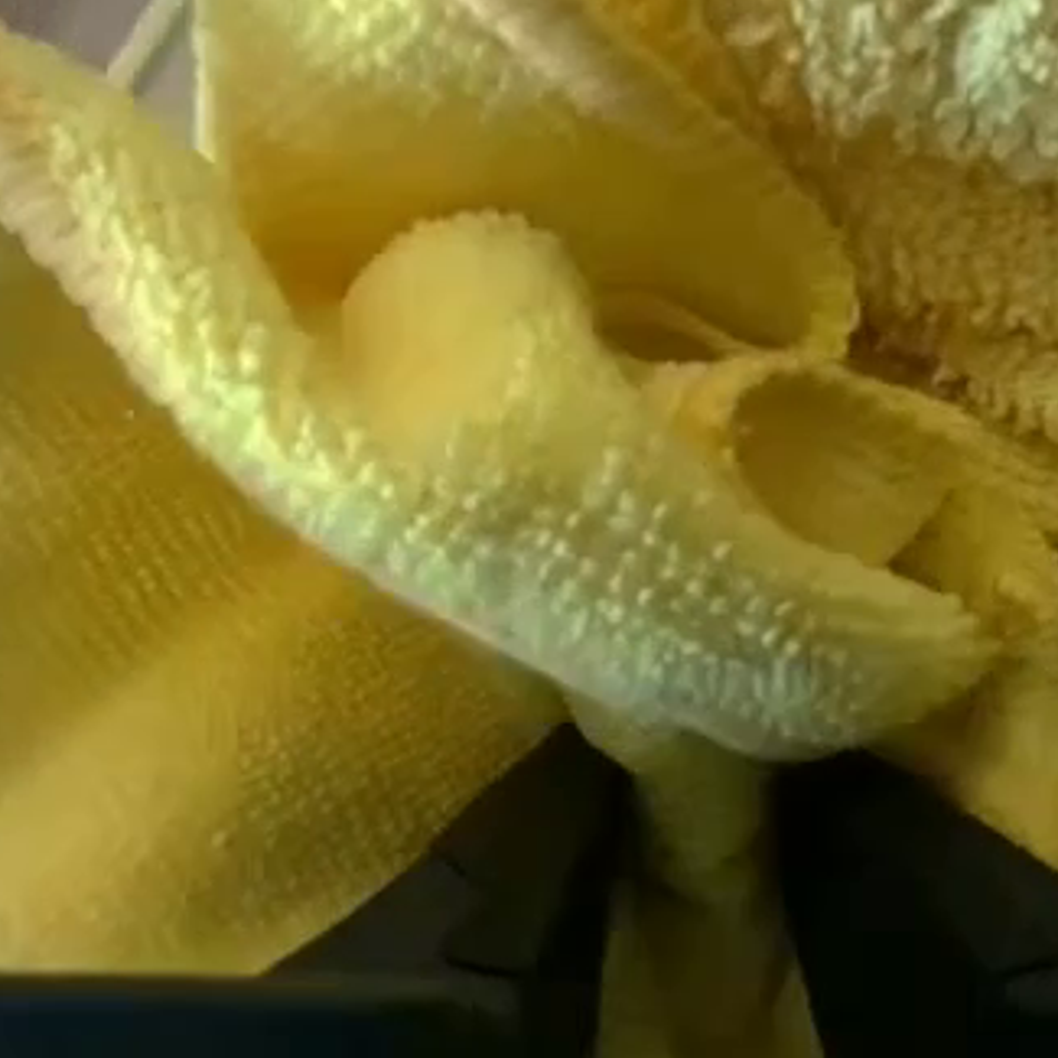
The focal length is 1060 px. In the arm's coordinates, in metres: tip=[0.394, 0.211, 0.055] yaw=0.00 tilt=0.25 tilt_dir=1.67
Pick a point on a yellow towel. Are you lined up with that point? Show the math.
Yellow towel: pixel (773, 379)
Where the gripper would land: (708, 772)
Offset right in the picture ~ 0.004 m
Offset up in the picture ~ 0.038 m
Picture right, in the arm's axes = (cos(yaw), sin(yaw)) = (cos(0.00), sin(0.00)) = (1.000, 0.000)
Picture up, in the arm's axes = (-sin(yaw), cos(yaw)) = (0.000, 1.000)
Move = offset right * picture right + offset up * picture up = 0.004 * (1.000, 0.000) + 0.038 * (0.000, 1.000) = (0.004, 0.038) m
Target = tip + move = (0.394, 0.211) + (0.004, 0.038) = (0.398, 0.249) m
Distance to move = sqrt(0.004**2 + 0.038**2) = 0.038 m
Lined up (within 0.02 m)? 0.038 >= 0.02, so no
